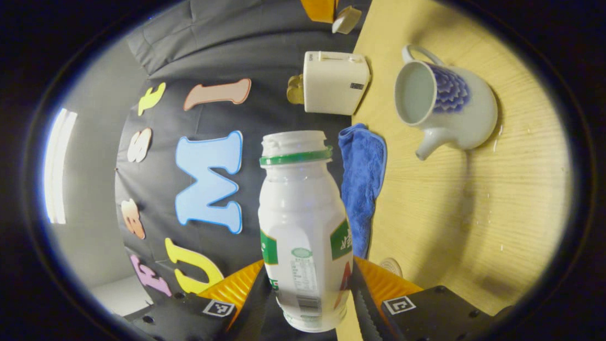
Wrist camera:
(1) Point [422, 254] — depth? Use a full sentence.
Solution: Point [422, 254] sits 16.0 cm from the camera.
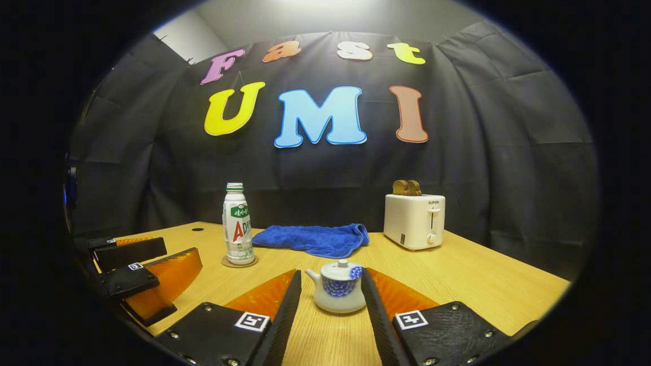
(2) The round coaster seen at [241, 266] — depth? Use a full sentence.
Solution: The round coaster seen at [241, 266] sits 31.8 cm from the camera.
